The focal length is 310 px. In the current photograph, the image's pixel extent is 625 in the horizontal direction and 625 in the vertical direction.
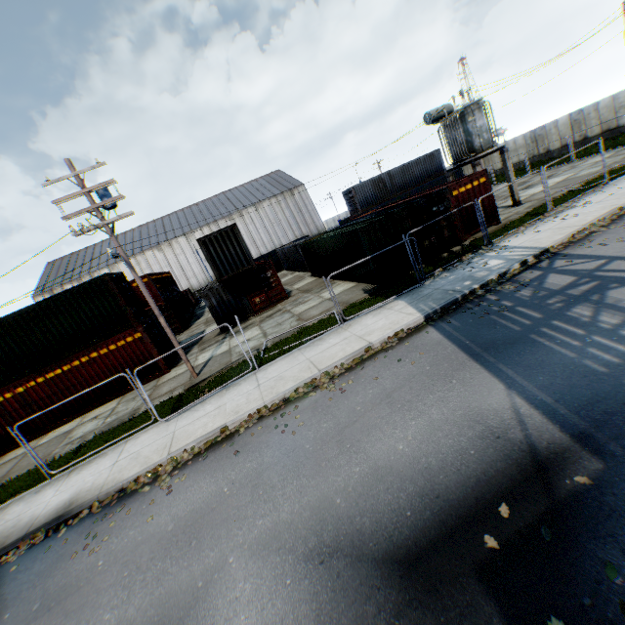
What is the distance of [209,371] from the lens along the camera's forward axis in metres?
14.2

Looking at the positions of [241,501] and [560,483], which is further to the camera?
[241,501]

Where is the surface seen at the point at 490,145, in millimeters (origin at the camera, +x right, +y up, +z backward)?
(10337, 9714, -18125)

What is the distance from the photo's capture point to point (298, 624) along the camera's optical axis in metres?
3.80

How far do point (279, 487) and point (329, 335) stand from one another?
6622mm

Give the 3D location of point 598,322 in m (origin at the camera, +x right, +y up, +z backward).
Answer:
(6.02, -0.22, -6.59)

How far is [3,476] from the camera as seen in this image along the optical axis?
12.8 meters

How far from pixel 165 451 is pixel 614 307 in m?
11.7

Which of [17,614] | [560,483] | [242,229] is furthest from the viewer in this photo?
[242,229]

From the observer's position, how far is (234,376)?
12.3m

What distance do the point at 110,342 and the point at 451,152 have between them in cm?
2291

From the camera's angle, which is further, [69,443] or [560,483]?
[69,443]

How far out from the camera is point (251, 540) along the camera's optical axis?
5.19m

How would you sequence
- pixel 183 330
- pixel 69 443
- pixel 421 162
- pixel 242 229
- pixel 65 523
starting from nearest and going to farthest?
pixel 65 523 → pixel 69 443 → pixel 183 330 → pixel 421 162 → pixel 242 229

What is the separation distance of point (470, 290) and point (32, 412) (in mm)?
20756

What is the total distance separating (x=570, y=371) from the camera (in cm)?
568

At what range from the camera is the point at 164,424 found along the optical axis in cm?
1073

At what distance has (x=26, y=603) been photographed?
236 inches

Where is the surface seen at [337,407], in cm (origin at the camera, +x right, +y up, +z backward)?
(61, -235, -770)

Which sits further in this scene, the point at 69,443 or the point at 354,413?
the point at 69,443

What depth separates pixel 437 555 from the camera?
387cm

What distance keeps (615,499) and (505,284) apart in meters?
7.72

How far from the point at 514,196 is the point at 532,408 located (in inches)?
724
